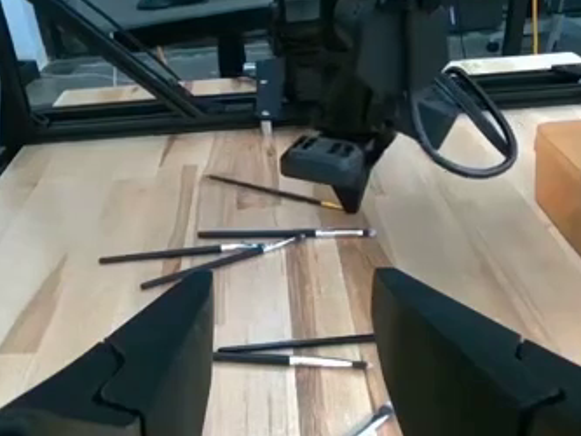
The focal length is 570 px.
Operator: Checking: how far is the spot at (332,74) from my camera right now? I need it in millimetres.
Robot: ~439 millimetres.
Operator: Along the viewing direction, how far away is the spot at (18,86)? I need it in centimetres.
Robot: ~64.0 centimetres.
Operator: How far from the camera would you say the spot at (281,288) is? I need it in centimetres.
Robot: ~44.2 centimetres.
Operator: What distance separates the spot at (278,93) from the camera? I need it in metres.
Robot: ~0.706 metres.
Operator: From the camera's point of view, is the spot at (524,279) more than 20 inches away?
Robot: Nope.
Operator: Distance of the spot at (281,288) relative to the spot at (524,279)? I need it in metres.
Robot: ~0.183 metres.
